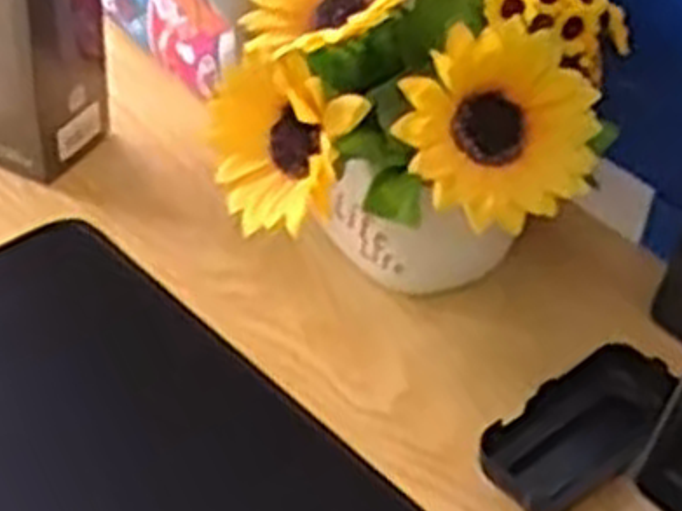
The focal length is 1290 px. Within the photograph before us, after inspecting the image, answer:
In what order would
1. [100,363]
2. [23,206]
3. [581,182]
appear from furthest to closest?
[23,206]
[100,363]
[581,182]

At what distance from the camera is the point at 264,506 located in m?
0.718

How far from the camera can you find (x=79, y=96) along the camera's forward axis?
732 millimetres

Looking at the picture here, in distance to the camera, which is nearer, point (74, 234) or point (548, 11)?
point (548, 11)

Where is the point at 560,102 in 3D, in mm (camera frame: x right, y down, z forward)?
(101, -71, 585)

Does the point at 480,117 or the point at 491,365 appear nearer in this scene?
the point at 480,117

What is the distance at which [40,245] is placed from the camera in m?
0.692

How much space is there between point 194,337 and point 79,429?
2.89 inches

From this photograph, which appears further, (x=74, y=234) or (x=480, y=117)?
(x=74, y=234)

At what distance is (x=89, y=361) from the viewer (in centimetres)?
65.8

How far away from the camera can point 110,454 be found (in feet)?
2.212

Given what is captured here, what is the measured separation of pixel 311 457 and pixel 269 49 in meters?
0.236

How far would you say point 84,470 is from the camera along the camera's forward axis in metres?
0.670

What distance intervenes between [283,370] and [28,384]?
0.411 feet

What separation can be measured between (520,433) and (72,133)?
0.310m

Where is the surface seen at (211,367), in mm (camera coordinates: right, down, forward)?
(-68, 59, 685)

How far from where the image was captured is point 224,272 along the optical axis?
70.2cm

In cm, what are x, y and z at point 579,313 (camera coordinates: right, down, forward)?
(13.2, 3.2, 70.6)

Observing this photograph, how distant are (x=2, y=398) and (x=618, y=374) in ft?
0.988

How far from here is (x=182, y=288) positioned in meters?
0.683

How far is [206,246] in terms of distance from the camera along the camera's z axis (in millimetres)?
712

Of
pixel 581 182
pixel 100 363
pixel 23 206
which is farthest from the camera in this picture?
pixel 23 206

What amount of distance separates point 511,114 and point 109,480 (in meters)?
0.282
